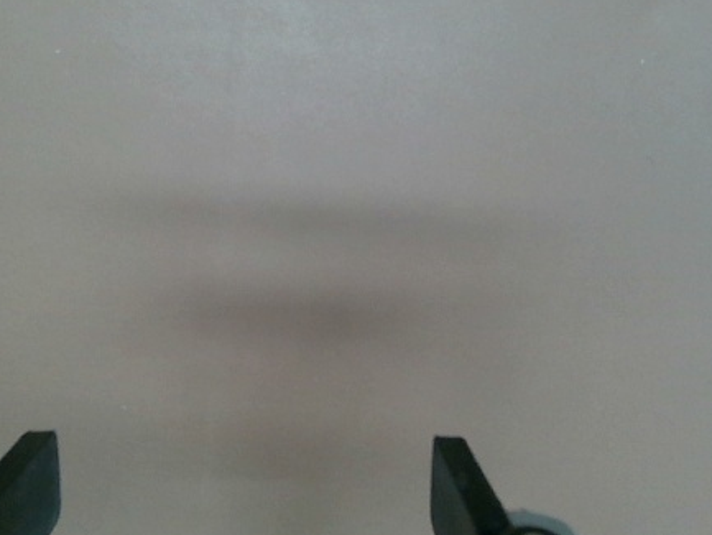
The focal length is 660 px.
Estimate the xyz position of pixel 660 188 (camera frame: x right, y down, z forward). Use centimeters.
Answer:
(26.5, -7.1, 59.7)

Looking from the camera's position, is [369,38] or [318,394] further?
[318,394]

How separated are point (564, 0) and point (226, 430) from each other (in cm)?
48.6

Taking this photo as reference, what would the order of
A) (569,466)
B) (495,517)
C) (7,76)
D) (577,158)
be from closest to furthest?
(495,517)
(7,76)
(577,158)
(569,466)

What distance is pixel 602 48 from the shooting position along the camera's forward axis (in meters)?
0.560

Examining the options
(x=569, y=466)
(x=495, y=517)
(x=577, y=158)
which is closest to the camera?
(x=495, y=517)

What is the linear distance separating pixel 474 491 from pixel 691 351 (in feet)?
1.954

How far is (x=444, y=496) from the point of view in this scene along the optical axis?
13.3cm

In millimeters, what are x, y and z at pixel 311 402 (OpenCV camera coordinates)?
(-42, 126, 625)

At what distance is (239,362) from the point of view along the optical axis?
0.609 m

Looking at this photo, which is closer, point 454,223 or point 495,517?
point 495,517

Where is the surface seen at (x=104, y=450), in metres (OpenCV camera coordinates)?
(-0.239, 0.173, 0.620)

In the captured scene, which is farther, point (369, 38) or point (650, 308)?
point (650, 308)

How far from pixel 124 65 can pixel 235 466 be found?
38.5 cm

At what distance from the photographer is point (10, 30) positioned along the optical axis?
0.511 m

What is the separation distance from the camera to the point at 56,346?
590 mm

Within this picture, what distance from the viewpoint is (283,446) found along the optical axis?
635 mm

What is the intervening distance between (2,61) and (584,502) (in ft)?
2.207

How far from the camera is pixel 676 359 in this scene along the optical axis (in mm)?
644

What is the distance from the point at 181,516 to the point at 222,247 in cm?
27.0

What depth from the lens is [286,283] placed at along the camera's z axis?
593 millimetres

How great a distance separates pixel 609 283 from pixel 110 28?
0.491 m

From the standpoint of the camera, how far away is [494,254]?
60.1cm
